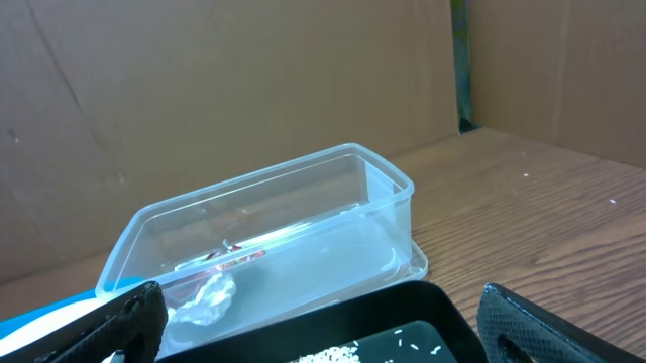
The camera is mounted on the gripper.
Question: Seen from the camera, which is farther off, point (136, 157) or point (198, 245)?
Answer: Point (136, 157).

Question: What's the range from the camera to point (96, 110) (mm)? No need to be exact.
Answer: 506 mm.

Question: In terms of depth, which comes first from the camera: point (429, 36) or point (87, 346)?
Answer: Point (87, 346).

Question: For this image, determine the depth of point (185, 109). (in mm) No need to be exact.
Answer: 544 mm.

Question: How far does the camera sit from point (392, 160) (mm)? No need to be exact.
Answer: 668 mm.

